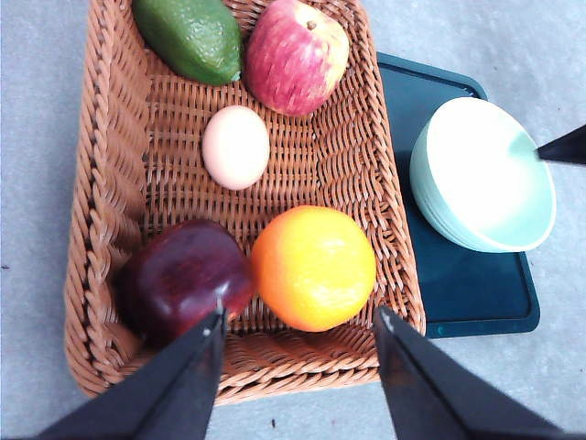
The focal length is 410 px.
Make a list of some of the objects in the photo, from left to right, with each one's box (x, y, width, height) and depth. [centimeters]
1. brown wicker basket: [64, 0, 361, 402]; 26.3 cm
2. red apple: [114, 220, 140, 126]; 20.0 cm
3. green avocado: [132, 0, 110, 85]; 27.1 cm
4. egg: [202, 105, 67, 86]; 26.6 cm
5. red apple: [244, 0, 105, 116]; 27.4 cm
6. orange fruit: [251, 206, 125, 126]; 23.4 cm
7. dark teal tray: [378, 53, 161, 284]; 36.9 cm
8. light green bowl: [410, 97, 146, 155]; 40.5 cm

